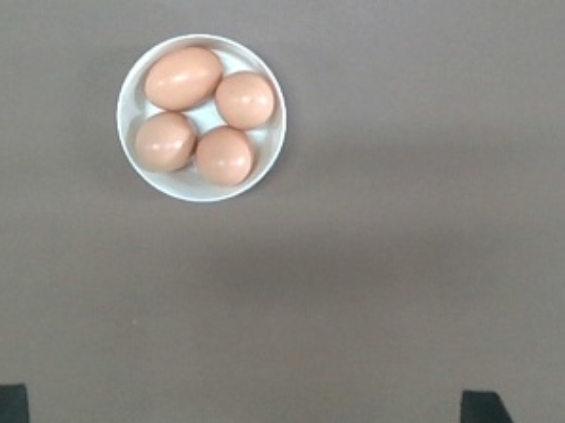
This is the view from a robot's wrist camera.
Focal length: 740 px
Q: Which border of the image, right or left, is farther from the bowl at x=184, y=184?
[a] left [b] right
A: [b]
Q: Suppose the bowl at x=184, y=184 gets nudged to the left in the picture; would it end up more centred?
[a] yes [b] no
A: [b]
